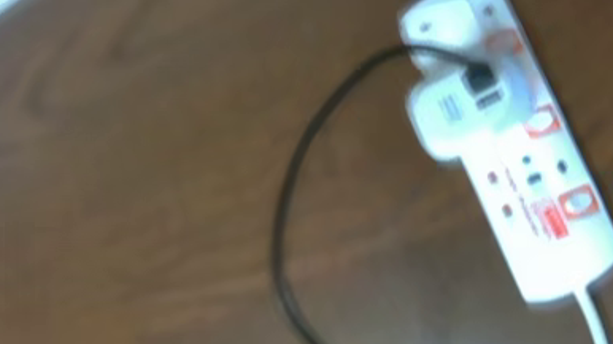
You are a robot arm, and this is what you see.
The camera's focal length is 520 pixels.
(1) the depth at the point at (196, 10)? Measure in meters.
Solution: 0.44m.
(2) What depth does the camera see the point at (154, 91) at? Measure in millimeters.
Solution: 454mm.
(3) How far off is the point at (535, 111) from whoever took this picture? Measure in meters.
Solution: 0.30m.
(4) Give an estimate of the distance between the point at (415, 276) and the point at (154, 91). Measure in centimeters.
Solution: 27cm.
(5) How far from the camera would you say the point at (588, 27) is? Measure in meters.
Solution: 0.32m.
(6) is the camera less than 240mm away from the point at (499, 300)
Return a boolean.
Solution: False
